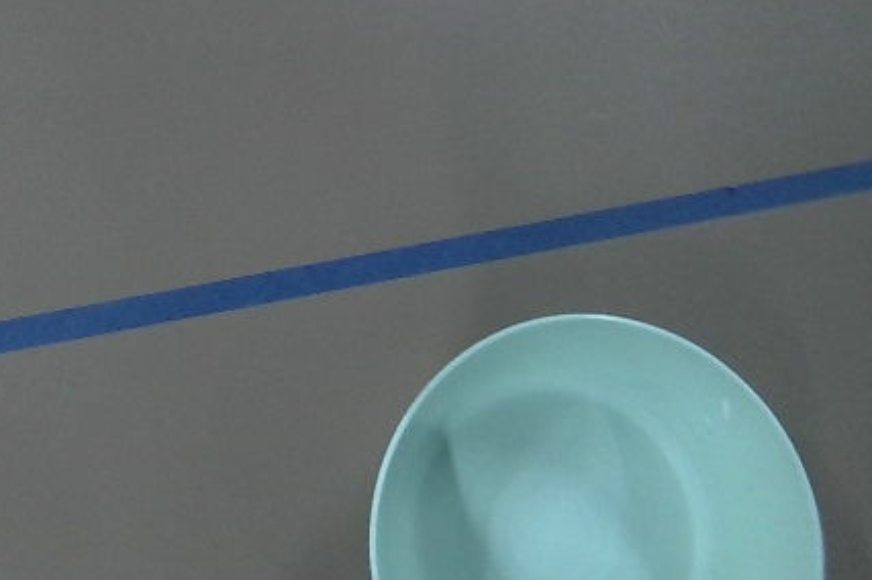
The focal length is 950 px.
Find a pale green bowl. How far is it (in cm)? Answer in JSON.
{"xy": [597, 532], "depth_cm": 29.6}
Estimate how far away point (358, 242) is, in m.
0.312
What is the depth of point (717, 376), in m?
0.272
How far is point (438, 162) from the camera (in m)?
0.319
